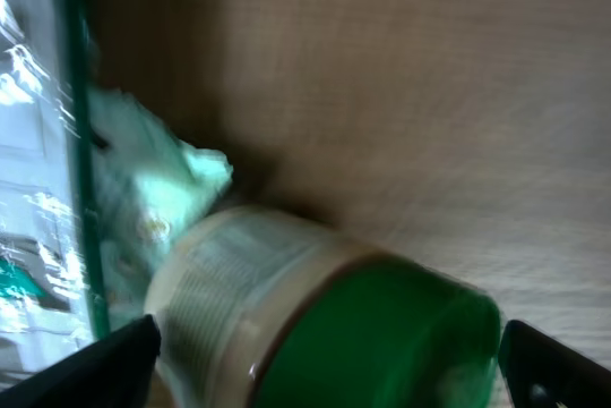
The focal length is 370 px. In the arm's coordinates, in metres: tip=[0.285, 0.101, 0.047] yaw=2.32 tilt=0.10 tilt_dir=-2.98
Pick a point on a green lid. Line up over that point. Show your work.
Green lid: pixel (389, 346)
Spot straight below the gripper: (321, 240)
Error right in the picture ≈ 0.010 m
Error up in the picture ≈ 0.015 m (as if seen from straight overhead; perspective puts the point's pixel below the landing spot)
Picture right, in the arm's axes = (cos(yaw), sin(yaw)) = (cos(2.32), sin(2.32)) = (-0.681, 0.732)
Picture up, in the arm's axes = (-sin(yaw), cos(yaw)) = (-0.732, -0.681)
Move = error right * picture right + error up * picture up = 0.010 * (-0.681, 0.732) + 0.015 * (-0.732, -0.681) = (-0.018, -0.003) m
Goal = tip + move = (0.285, 0.101) + (-0.018, -0.003) = (0.267, 0.098) m
Length of the move = sqrt((-0.018)^2 + (-0.003)^2) = 0.018 m
Lined up to begin with (within 0.02 m)? 0.018 < 0.02, so yes
